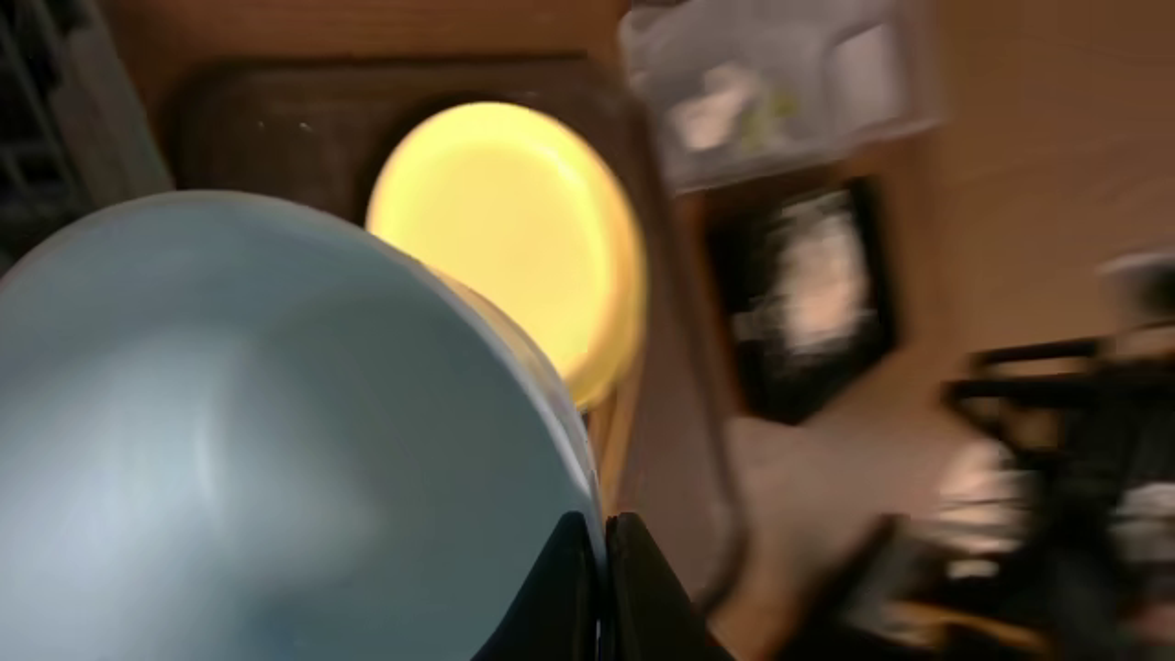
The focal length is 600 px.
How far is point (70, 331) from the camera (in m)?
0.111
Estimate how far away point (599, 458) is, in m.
0.398
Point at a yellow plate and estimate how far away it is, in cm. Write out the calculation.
Position in the image: (500, 202)
Edges: (414, 133), (641, 324)
Size in pixels = sqrt((641 - 414)**2 + (324 - 133)**2) = 297 px
True size ~ 18.5 cm
Distance = focal length * true size / size in pixels = 600 * 18.5 / 297 = 37.4 cm
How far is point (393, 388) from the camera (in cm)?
13.2
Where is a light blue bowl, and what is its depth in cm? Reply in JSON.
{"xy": [296, 461], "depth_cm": 13.8}
